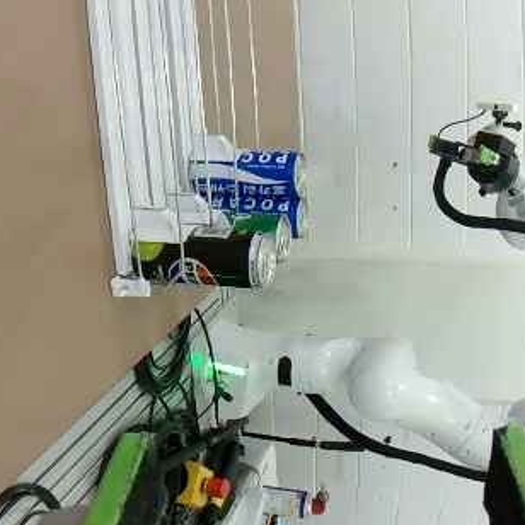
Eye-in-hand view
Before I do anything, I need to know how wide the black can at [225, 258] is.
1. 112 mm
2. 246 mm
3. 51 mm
3
